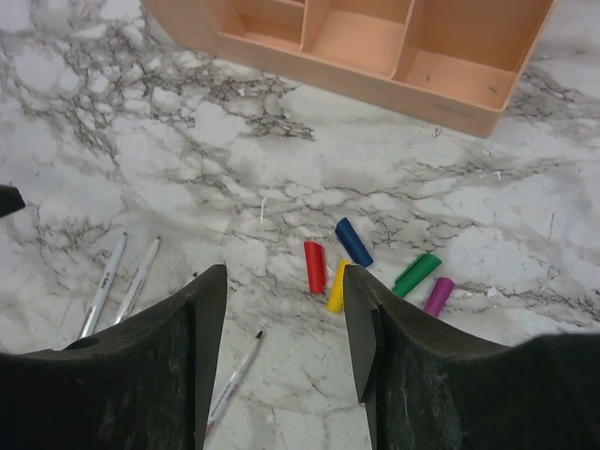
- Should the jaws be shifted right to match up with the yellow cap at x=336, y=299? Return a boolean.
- True
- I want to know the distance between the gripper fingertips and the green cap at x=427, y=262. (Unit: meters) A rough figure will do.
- 0.16 meters
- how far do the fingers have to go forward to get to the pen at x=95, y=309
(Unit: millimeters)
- 76 millimeters
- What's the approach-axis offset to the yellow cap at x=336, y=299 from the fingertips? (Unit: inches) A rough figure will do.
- 2 inches
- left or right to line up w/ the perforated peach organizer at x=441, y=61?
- Right
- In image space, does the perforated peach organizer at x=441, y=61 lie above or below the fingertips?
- Above
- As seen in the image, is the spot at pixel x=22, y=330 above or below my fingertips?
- Below
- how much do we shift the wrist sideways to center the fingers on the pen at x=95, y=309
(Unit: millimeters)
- Left 180 millimeters
